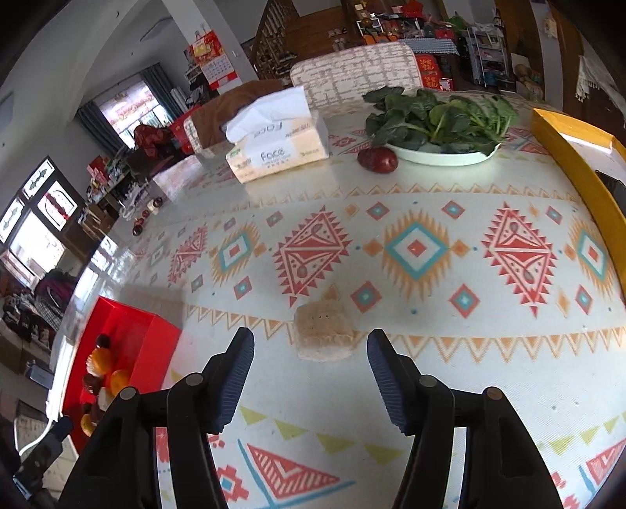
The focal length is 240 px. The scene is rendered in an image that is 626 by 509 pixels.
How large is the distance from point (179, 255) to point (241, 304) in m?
0.165

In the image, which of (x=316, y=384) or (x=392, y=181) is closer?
(x=316, y=384)

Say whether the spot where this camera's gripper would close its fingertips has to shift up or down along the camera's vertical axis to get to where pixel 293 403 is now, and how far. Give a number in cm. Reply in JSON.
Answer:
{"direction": "down", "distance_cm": 5.1}

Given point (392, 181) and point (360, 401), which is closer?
point (360, 401)

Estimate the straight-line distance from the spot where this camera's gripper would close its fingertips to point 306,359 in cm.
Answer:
3.5

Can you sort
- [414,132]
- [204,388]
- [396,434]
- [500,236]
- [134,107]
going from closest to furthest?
[204,388] < [396,434] < [500,236] < [414,132] < [134,107]

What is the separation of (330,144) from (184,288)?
0.289 m

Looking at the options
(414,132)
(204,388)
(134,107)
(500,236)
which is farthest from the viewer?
(134,107)

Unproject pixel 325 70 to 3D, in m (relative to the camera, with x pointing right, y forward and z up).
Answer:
(0.050, 0.562, 0.628)

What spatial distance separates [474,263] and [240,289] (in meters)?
0.200

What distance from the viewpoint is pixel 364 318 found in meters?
0.159

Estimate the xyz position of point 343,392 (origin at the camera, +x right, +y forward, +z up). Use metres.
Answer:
(0.021, 0.134, -0.076)

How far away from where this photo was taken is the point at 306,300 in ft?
0.607

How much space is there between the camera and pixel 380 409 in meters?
0.120

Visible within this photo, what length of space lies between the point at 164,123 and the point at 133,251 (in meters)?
6.879

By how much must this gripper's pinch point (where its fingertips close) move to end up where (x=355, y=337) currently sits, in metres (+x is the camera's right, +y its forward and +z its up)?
(0.029, 0.024, -0.008)

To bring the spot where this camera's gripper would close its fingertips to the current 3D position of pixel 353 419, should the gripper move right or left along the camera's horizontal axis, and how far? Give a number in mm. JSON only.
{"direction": "right", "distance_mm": 25}

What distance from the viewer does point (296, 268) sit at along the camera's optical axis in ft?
0.681

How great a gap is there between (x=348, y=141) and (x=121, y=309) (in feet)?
1.389

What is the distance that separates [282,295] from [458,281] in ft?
0.451

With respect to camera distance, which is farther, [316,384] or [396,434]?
[316,384]

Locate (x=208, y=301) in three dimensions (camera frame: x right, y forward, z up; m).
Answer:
(-0.102, 0.226, -0.031)

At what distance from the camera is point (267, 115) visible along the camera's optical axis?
0.285 m

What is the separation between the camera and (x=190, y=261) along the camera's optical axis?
282mm

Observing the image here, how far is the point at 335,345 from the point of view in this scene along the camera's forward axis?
0.127 meters

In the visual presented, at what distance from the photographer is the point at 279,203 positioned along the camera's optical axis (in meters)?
0.279

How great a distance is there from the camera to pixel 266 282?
212mm
